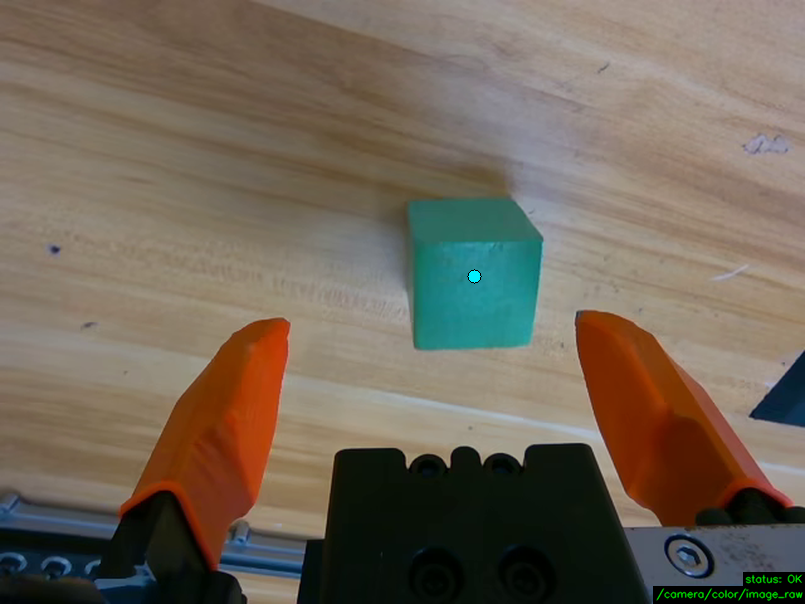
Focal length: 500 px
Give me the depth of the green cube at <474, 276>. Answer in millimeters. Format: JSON {"result_mm": 156}
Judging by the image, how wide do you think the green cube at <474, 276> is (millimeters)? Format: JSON {"result_mm": 41}
